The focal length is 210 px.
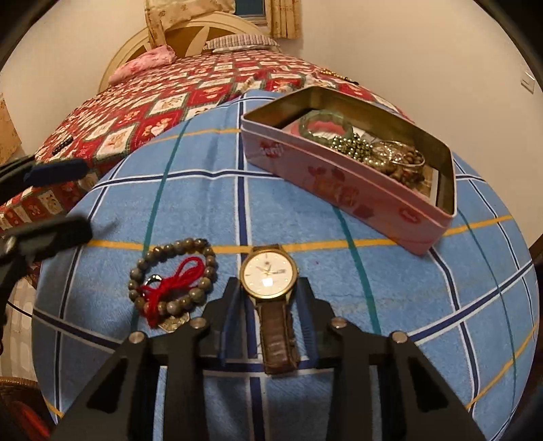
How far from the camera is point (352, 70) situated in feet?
4.634

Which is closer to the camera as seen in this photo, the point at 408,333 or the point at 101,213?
the point at 408,333

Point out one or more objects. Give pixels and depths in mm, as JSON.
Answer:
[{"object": "watch", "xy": [267, 275], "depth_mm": 119}]

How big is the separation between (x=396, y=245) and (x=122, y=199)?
0.247 meters

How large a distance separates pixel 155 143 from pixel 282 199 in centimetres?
18.8

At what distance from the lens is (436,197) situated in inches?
6.30

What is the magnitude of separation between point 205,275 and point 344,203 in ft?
0.379

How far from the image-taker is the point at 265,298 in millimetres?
111

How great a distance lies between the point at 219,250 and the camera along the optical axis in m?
0.140

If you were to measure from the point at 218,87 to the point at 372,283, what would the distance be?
0.459 meters

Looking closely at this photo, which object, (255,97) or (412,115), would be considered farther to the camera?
(412,115)

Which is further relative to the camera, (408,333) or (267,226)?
(267,226)

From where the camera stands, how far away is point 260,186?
0.175 meters

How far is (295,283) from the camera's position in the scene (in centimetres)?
11.6

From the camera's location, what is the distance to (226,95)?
327 millimetres

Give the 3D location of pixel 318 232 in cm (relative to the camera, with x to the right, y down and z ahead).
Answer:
(3.8, 0.1, 14.7)

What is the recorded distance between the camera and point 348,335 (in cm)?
6.7

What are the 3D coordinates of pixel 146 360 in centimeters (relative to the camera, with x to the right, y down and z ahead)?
(-4.3, 4.7, 5.6)
